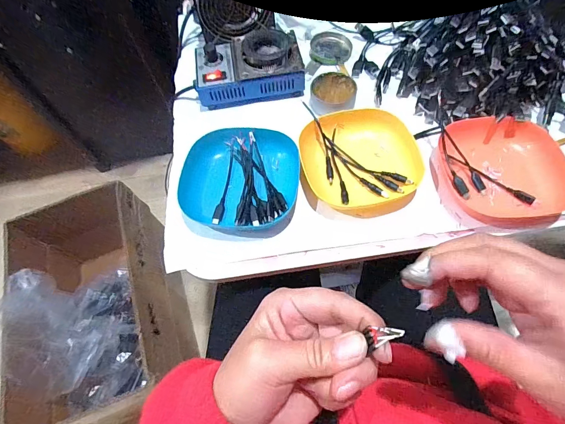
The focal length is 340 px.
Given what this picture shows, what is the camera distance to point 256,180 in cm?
42.0

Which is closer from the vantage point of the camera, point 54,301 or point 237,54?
point 237,54

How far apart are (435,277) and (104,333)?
702mm

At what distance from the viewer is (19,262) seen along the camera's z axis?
764 millimetres

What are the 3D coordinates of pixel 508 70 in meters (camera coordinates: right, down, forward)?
(0.281, -0.176, 0.411)

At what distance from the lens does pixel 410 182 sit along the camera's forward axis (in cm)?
39.8

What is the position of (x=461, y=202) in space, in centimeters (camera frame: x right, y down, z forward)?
(21.0, -1.1, 38.8)

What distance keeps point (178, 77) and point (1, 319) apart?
0.506m

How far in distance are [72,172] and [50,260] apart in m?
0.424

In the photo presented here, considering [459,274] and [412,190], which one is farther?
[412,190]

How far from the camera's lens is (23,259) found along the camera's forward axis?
77.2 cm

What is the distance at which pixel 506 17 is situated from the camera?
414 mm

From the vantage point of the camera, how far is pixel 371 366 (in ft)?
0.598

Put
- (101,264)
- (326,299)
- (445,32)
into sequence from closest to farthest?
(326,299) → (445,32) → (101,264)

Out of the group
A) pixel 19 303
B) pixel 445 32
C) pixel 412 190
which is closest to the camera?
pixel 412 190

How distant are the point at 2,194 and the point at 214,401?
1378 millimetres

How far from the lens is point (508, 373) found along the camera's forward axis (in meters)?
0.169

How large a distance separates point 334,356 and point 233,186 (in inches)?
10.99

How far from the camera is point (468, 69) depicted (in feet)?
1.409

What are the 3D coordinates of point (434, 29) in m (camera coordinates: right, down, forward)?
(0.213, -0.254, 0.463)

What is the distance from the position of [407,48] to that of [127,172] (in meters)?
1.006

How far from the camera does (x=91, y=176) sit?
3.831 feet

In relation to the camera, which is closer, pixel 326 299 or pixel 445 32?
pixel 326 299
